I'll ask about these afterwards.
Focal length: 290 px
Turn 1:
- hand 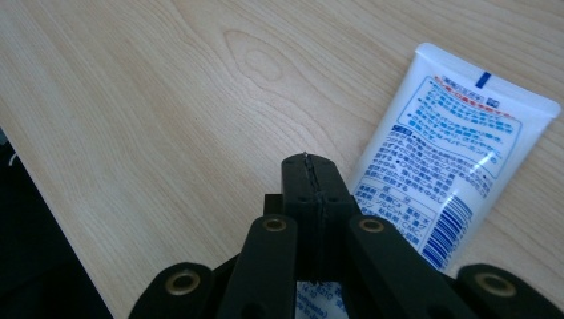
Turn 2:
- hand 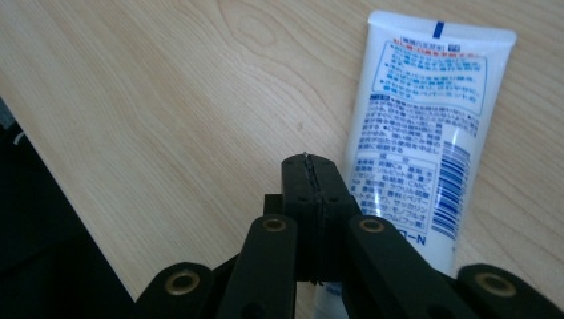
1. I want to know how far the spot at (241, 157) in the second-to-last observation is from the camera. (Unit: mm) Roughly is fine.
140 mm
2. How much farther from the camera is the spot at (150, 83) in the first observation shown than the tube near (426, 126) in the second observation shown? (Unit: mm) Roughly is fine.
57 mm
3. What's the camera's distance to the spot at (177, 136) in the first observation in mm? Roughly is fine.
148 mm
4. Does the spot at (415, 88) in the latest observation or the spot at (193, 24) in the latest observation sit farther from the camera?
The spot at (193, 24) in the latest observation
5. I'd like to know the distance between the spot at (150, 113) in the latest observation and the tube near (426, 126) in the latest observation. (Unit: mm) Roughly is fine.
131 mm
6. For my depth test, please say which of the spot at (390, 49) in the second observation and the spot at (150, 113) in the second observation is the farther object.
The spot at (150, 113) in the second observation
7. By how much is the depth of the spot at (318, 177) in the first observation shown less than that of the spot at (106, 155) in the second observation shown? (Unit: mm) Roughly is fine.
60 mm
